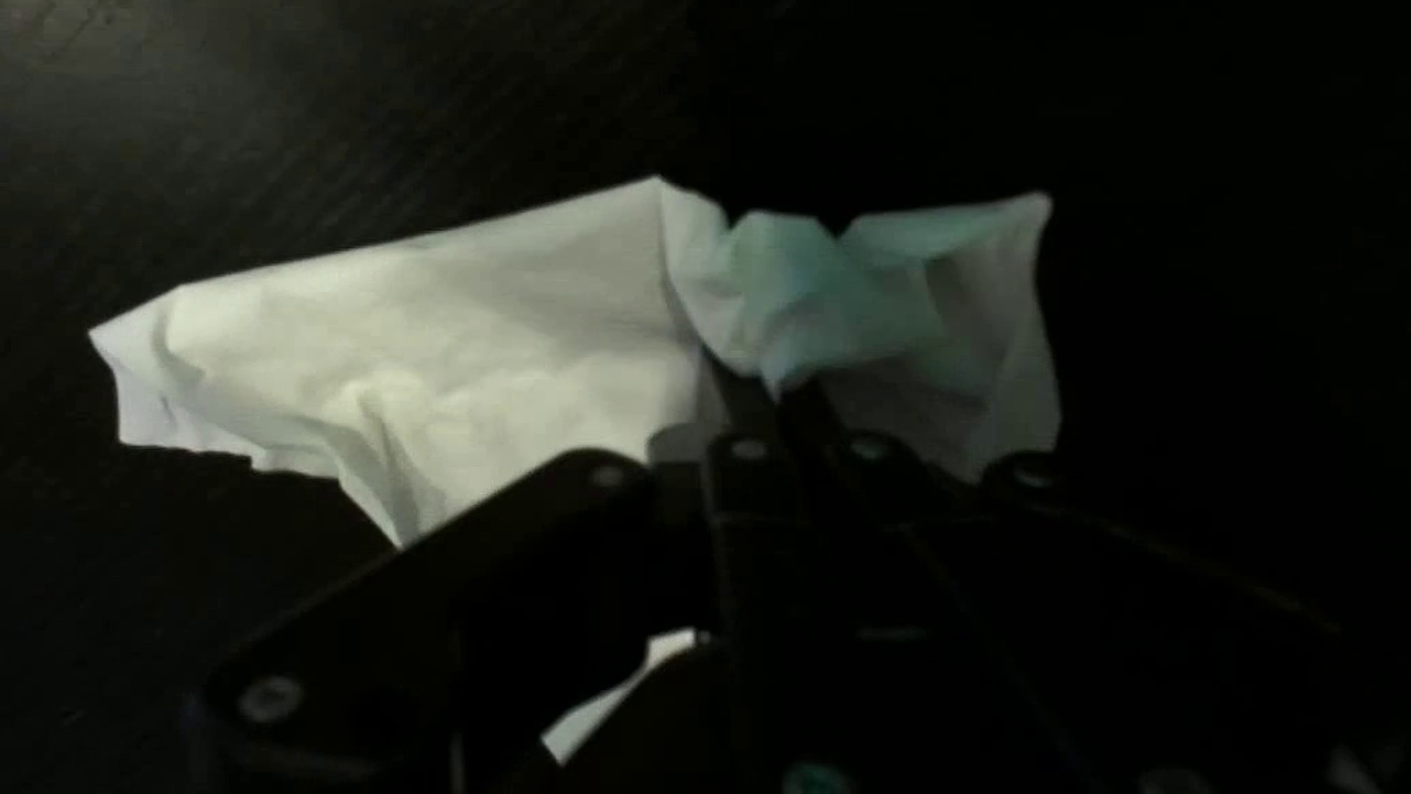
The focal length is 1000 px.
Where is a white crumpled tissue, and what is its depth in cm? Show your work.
Location: (490, 330)
Endpoints: (119, 410), (1036, 302)
Size in pixels = sqrt((1036 - 119)^2 + (410 - 302)^2) = 923 px
Actual size ≈ 16.6 cm
Depth = focal length * actual size / size in pixels = 1000 * 16.6 / 923 = 18.0 cm
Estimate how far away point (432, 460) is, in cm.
18.4
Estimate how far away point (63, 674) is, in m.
0.223
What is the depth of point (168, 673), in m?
0.222
